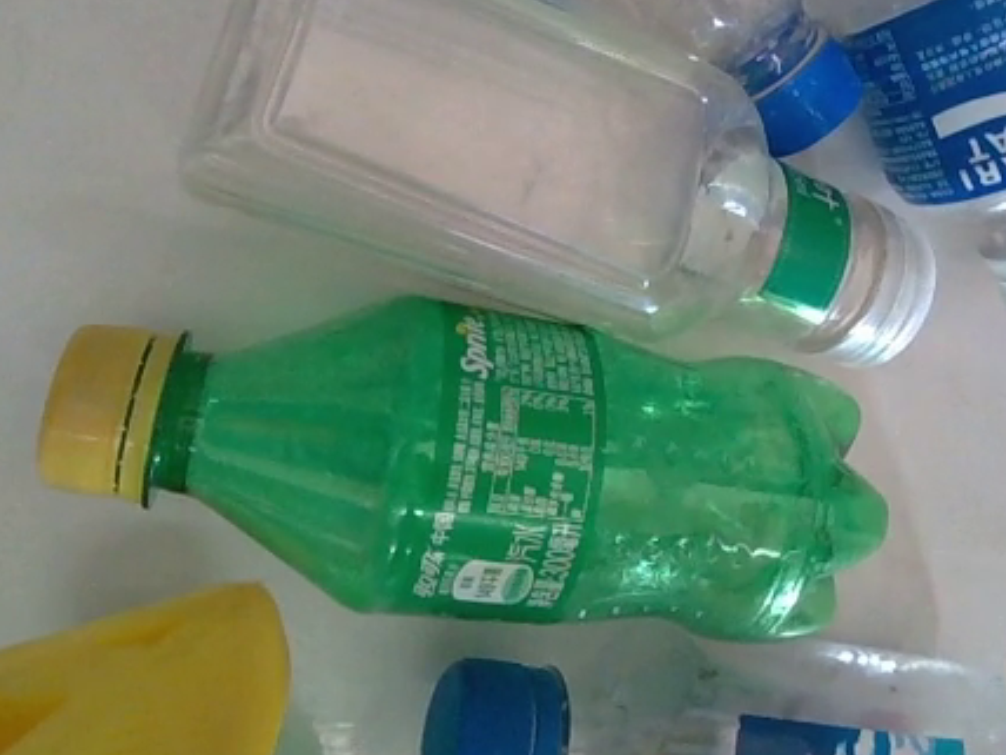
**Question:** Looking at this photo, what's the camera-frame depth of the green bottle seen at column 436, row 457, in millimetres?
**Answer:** 156 mm

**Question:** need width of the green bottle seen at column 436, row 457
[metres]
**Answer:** 0.056 m

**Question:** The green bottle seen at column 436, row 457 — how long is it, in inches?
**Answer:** 6.3 in

